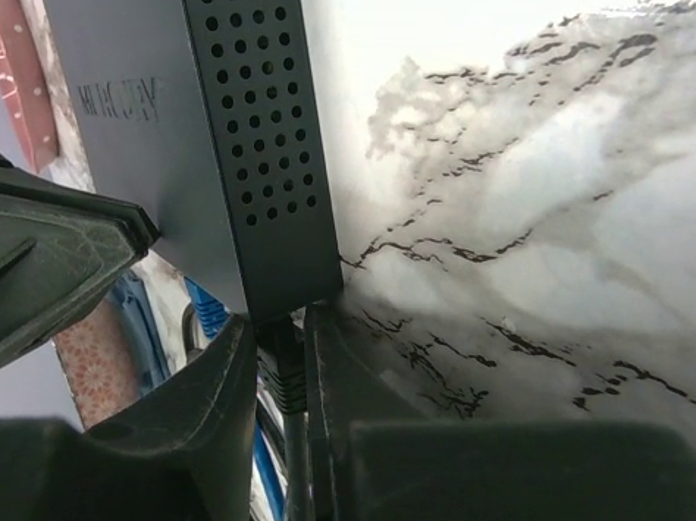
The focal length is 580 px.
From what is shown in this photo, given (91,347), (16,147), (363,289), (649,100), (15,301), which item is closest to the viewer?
(649,100)

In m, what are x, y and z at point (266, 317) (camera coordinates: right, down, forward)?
(-0.019, 0.013, 0.131)

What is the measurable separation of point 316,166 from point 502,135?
0.05m

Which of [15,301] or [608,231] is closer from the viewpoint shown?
[608,231]

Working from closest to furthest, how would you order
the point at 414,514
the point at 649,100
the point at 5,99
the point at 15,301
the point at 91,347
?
the point at 414,514
the point at 649,100
the point at 15,301
the point at 91,347
the point at 5,99

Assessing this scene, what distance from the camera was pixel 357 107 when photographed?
112 mm

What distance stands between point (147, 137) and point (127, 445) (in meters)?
0.13

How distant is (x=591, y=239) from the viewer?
79 mm

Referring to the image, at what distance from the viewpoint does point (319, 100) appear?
0.12m

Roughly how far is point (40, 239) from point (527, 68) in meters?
0.15

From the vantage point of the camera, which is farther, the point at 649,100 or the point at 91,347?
the point at 91,347

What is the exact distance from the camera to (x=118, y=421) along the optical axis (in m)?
0.07

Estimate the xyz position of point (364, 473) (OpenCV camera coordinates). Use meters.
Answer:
(0.001, 0.012, 0.033)

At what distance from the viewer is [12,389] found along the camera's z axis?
2.317 ft

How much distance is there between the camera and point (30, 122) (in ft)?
1.49

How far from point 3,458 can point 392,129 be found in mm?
86

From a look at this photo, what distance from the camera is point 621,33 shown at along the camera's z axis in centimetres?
6.6

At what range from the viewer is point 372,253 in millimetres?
124

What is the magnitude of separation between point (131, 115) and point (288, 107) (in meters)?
0.06

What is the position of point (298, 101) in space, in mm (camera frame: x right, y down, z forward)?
(-10, -33, 119)

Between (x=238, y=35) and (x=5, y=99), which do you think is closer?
(x=238, y=35)

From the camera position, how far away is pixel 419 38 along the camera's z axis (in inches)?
3.62
